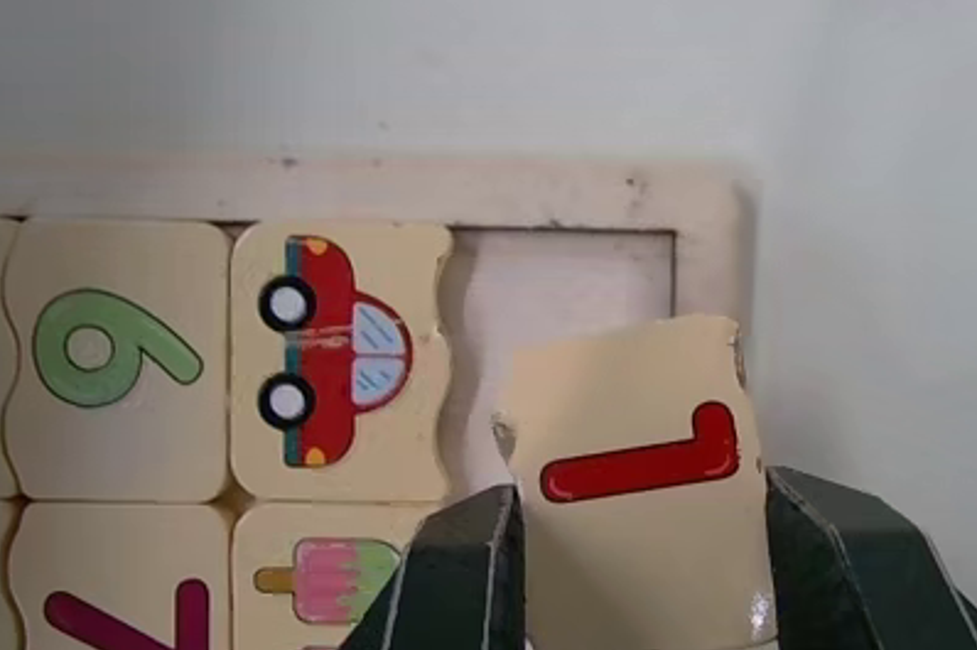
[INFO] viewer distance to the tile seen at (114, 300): 12.3 cm
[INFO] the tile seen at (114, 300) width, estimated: 2.6 cm
